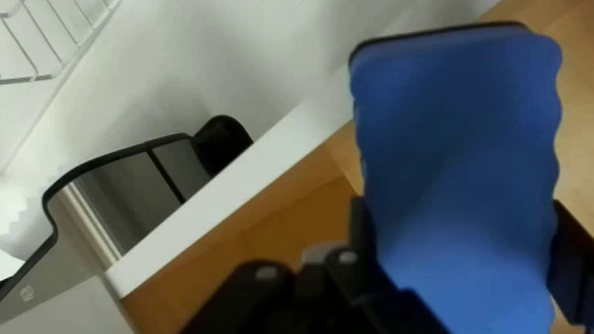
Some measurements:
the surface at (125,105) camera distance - 72.0 cm
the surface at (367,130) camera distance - 14.2 cm
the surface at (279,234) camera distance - 43.0 cm
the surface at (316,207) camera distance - 47.9 cm
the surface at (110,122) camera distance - 74.4 cm
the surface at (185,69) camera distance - 64.5 cm
